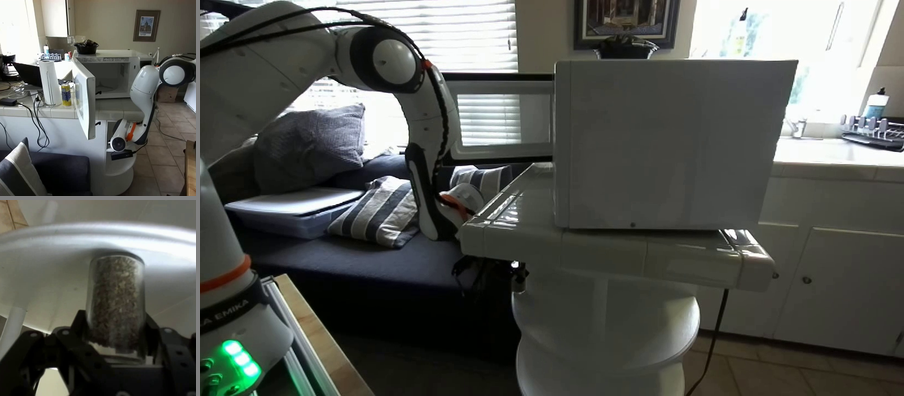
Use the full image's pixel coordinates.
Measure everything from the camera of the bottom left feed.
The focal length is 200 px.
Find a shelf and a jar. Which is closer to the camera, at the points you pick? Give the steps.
Shelf: at (33, 281), depth ≈ 23.6 cm
Jar: at (118, 300), depth ≈ 13.7 cm
Comparison: 13.7 < 23.6
Closer: jar
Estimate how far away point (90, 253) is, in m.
0.161
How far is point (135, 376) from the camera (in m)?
0.089
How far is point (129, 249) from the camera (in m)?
0.145
